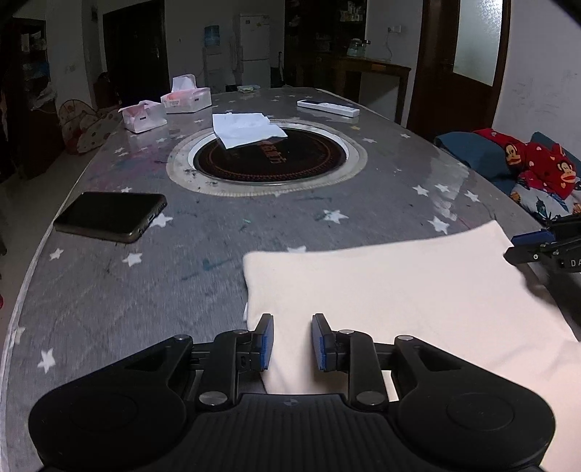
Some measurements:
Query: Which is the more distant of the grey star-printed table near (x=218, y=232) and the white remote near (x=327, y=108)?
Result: the white remote
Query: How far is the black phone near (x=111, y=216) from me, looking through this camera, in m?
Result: 0.255 m
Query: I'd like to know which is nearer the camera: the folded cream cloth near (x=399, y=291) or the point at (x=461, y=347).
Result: the point at (x=461, y=347)
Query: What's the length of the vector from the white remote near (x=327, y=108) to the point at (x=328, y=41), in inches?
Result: 144.6 in
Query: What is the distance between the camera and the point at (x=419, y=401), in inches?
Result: 2.2 in
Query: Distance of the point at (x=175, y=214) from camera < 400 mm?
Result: yes
